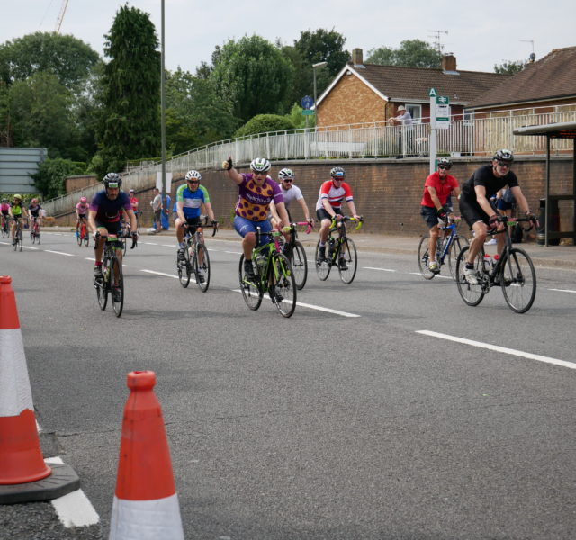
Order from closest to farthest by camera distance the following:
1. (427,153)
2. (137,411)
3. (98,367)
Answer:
1. (137,411)
2. (98,367)
3. (427,153)

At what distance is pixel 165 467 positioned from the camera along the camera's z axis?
2.75 m

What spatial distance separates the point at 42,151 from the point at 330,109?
61.5ft

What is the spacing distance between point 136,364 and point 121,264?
3.54 metres

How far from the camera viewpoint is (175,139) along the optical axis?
71062 millimetres

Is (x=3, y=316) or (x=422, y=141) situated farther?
(x=422, y=141)

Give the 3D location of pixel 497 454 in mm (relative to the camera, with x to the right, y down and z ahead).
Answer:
(1082, 952, 4652)

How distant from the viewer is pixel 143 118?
75.6 m

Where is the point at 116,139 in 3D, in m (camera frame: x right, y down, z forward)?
(-14.29, -10.91, 75.00)

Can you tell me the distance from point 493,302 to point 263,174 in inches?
131

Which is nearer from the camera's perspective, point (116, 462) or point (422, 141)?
point (116, 462)

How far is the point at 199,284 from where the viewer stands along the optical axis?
13.5m

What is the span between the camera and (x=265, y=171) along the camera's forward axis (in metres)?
10.6

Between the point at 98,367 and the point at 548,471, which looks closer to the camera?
the point at 548,471

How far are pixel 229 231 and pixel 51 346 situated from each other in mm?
30140

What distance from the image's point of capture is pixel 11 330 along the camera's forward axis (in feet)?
14.4

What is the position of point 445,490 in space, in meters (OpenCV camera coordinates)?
(0.72, 1.00, 4.07)

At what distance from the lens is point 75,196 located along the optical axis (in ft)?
220

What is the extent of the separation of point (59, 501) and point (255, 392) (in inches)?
92.9

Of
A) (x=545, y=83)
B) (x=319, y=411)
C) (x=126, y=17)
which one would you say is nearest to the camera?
(x=319, y=411)

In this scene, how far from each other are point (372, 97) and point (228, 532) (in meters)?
51.4

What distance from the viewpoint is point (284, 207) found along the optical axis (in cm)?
1155

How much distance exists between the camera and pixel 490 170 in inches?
415
